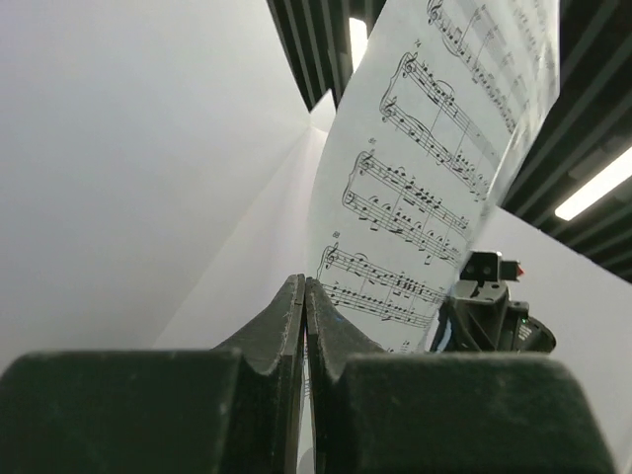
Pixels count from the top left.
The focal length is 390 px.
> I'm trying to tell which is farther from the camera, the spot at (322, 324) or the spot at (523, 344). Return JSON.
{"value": "spot at (523, 344)"}
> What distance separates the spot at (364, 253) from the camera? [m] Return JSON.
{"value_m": 0.190}
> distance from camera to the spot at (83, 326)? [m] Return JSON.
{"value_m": 0.779}
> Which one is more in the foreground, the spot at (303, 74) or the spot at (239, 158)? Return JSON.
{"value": "spot at (239, 158)"}
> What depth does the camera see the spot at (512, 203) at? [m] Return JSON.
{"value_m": 3.001}
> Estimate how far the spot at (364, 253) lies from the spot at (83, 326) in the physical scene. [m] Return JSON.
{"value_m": 0.782}
